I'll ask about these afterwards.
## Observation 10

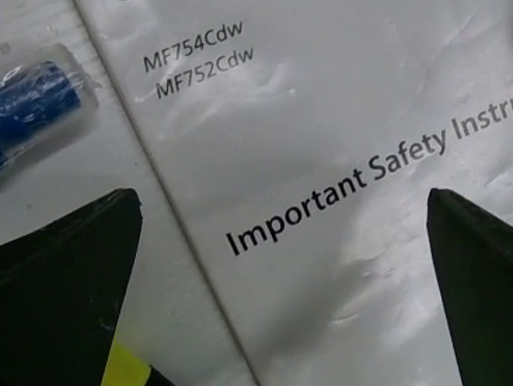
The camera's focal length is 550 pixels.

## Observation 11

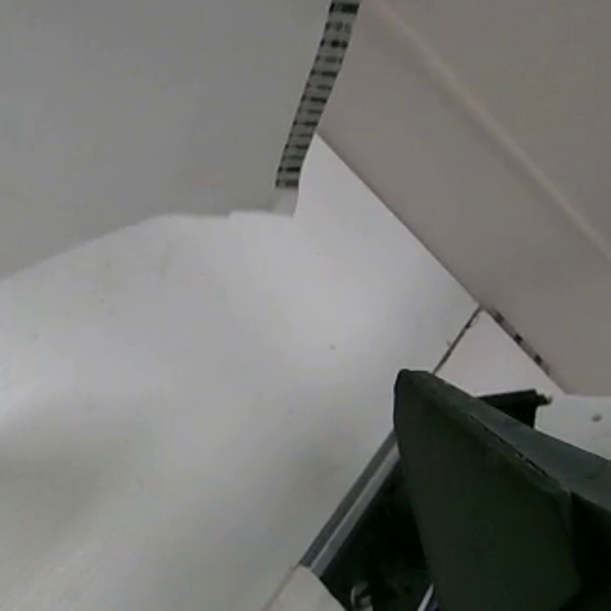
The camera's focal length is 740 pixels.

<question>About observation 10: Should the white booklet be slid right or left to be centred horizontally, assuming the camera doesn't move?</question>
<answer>Left</answer>
